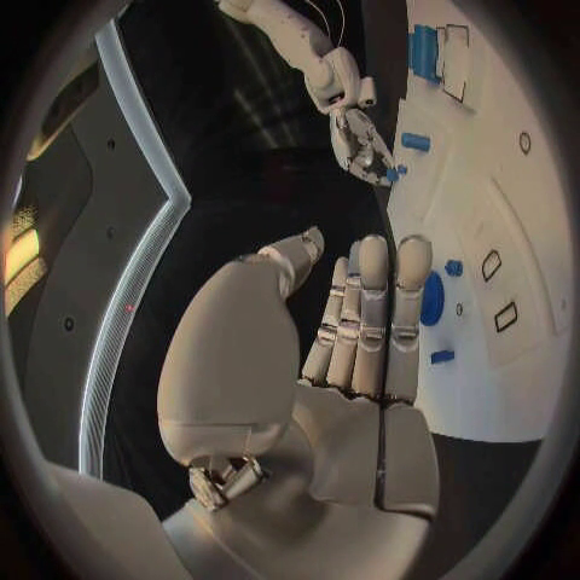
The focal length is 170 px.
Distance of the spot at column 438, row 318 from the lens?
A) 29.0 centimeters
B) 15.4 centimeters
B) 15.4 centimeters
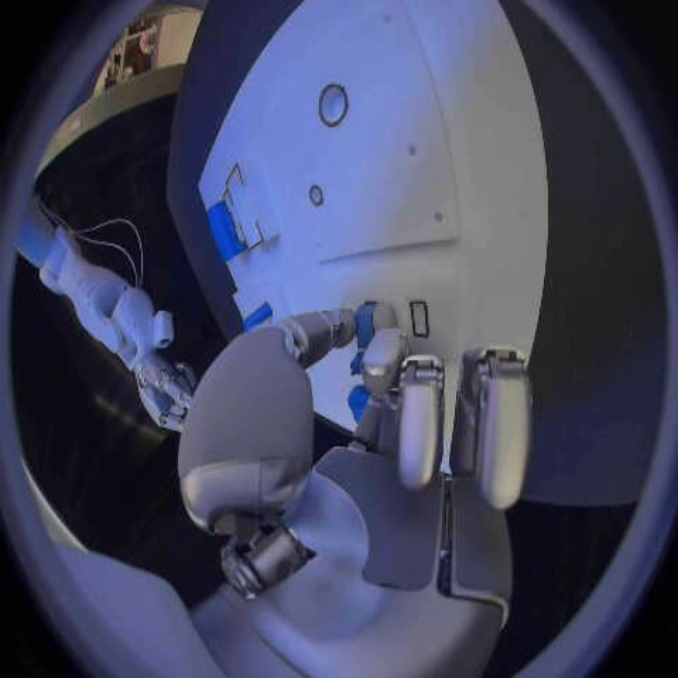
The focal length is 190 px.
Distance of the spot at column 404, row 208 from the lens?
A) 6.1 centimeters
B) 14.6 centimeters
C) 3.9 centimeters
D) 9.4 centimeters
D) 9.4 centimeters
